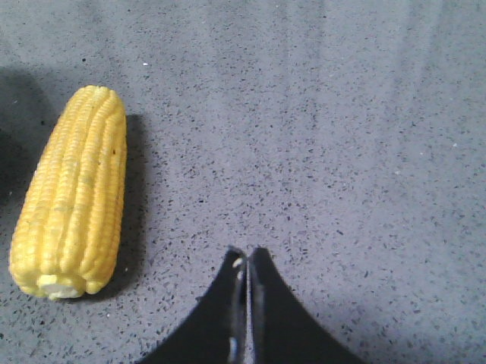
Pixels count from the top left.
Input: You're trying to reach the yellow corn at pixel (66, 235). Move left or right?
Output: With the gripper as reference, the yellow corn at pixel (66, 235) sits to the left.
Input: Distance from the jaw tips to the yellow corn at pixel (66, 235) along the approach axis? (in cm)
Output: The approach depth from the fingertips to the yellow corn at pixel (66, 235) is about 6.2 cm.
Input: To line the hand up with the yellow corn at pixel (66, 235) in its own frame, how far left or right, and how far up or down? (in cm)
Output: To line the gripper up with the yellow corn at pixel (66, 235) in its own frame, it should move 8.7 cm to the left and 2.0 cm down.
